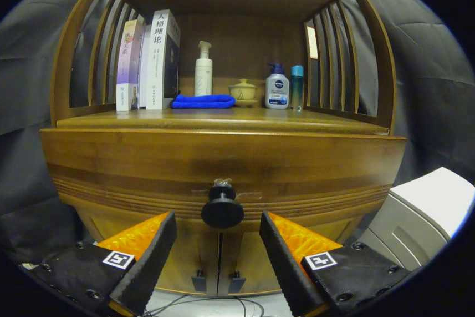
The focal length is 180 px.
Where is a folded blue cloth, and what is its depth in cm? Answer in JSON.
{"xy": [204, 101], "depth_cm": 38.1}
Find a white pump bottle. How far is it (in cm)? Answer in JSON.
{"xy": [204, 71], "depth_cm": 41.5}
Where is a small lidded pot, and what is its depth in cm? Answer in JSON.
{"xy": [243, 92], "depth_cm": 44.0}
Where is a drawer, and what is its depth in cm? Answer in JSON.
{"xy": [220, 170], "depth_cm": 17.9}
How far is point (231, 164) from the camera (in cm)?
17.7
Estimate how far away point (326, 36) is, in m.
0.343
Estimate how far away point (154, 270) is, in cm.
7.2
